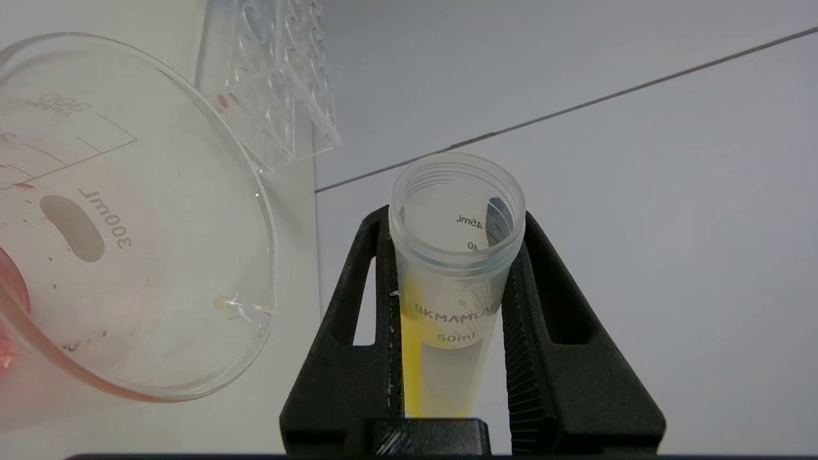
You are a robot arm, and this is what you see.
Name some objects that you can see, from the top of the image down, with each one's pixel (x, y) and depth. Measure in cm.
- clear glass beaker: [457, 220]; 11.6 cm
- clear glass beaker: [137, 232]; 20.9 cm

